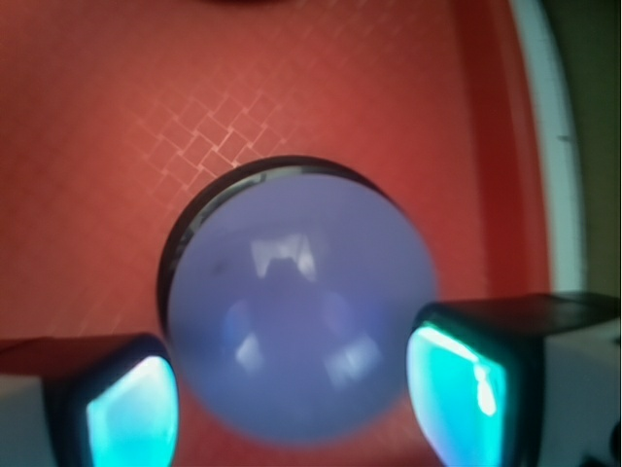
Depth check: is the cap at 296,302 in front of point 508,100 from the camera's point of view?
yes

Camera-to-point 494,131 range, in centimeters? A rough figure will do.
Depth: 12 centimeters.

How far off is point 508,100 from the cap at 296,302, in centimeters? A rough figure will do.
Just about 11 centimeters.

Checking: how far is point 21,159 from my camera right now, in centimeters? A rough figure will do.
Approximately 10 centimeters.

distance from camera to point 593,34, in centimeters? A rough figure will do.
Its depth is about 12 centimeters.

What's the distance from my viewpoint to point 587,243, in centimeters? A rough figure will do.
Approximately 14 centimeters.

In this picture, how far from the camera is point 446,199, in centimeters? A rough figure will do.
Estimated at 12 centimeters.

